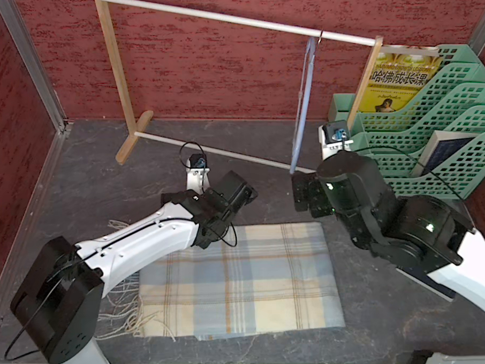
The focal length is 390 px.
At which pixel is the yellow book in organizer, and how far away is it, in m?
(386, 91), 1.113 m
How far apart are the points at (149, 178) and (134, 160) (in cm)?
8.0
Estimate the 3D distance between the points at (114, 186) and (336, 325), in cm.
66.6
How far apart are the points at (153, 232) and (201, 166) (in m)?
0.24
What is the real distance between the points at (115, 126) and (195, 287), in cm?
59.3
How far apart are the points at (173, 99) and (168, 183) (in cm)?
28.6
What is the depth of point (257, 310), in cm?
84.8
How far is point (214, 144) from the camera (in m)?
1.18
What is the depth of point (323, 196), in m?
0.59
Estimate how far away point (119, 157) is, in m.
1.13
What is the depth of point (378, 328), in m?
0.85
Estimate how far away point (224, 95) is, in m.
1.19
